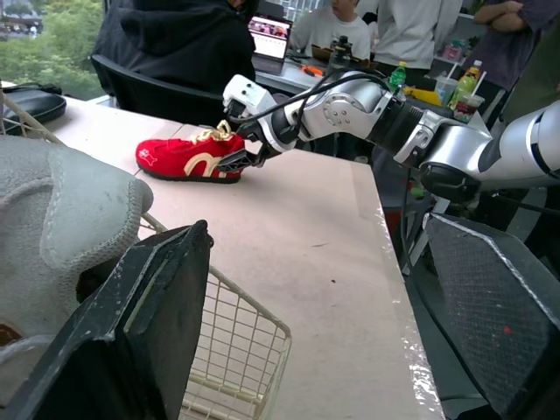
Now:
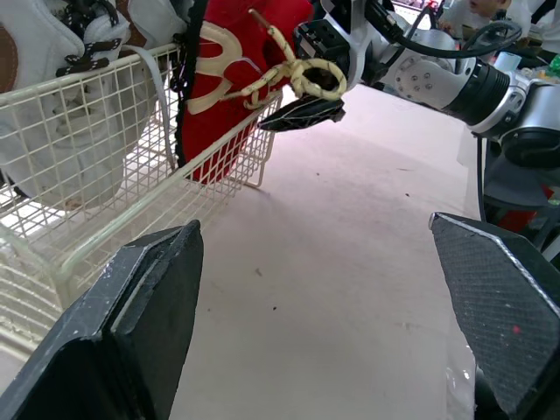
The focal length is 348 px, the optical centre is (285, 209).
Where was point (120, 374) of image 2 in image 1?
on the gripper
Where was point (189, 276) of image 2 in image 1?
on the gripper
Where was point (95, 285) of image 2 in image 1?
on the gripper
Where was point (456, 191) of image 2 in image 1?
[372, 258]
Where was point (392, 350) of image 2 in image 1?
out of view
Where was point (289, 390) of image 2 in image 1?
out of view
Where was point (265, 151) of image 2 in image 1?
hidden
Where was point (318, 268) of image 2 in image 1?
out of view
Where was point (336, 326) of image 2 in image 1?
out of view
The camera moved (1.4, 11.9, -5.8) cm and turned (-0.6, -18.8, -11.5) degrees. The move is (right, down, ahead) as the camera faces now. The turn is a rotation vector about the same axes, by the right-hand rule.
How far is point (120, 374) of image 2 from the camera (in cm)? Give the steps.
Same point in image 1: it moves with the camera, so can't triangulate
Estimated depth ≈ 5.9 cm
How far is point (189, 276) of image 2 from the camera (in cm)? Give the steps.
Same point in image 1: it moves with the camera, so can't triangulate
Estimated depth ≈ 8.6 cm
